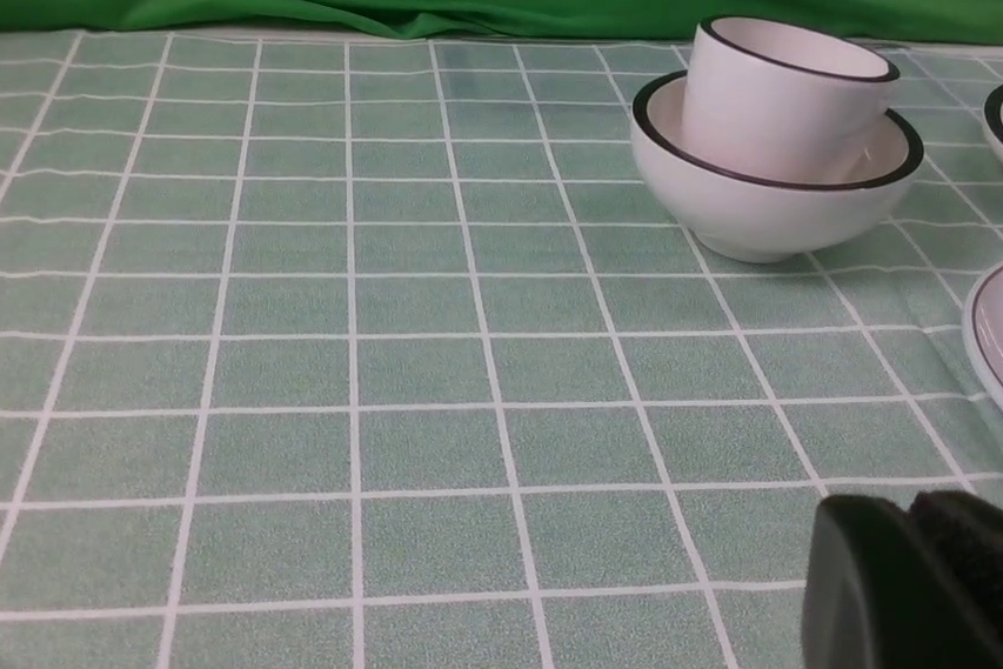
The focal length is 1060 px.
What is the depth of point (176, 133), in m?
0.49
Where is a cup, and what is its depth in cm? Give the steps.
Location: (788, 87)
Opposite edges: (687, 80), (877, 125)
Size in the image = sqrt((877 - 687)**2 + (125 - 80)**2) = 195 px
Actual size ~ 7.2 cm
Depth = focal length * actual size / size in the image = 1060 * 7.2 / 195 = 39.1 cm
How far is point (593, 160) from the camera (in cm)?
50.2
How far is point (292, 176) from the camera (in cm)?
46.8
